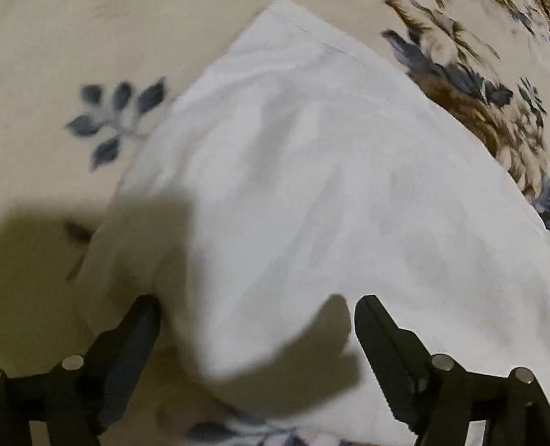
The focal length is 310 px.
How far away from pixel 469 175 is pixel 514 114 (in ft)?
0.38

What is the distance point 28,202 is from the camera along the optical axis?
120 mm

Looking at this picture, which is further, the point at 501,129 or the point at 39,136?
the point at 501,129

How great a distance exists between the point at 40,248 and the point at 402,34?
27.1 centimetres

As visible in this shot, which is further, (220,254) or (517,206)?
(517,206)

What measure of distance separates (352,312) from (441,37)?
237 mm

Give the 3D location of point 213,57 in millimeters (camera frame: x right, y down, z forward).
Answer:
(-33, -92, 152)

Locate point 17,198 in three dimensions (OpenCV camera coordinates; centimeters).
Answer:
(-13.1, -1.2, 11.9)

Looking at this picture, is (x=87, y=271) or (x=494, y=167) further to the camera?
(x=494, y=167)

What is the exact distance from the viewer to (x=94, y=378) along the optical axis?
0.06m

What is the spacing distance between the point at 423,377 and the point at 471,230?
13.2cm

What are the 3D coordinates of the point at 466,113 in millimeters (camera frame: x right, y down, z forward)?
(143, -79, 189)

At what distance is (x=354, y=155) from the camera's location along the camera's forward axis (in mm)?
157

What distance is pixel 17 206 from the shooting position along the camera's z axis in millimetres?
118

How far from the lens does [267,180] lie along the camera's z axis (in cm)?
14.3

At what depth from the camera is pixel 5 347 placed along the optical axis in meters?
0.11

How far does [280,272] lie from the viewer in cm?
13.5

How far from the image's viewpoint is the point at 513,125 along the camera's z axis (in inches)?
8.05

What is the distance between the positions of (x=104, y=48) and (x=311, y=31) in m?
0.13

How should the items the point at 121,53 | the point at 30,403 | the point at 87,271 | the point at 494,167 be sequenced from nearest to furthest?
the point at 30,403, the point at 87,271, the point at 121,53, the point at 494,167

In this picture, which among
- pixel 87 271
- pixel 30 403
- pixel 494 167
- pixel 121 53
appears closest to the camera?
pixel 30 403

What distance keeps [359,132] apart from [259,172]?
61 millimetres

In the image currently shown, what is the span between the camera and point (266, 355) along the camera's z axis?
0.421 ft
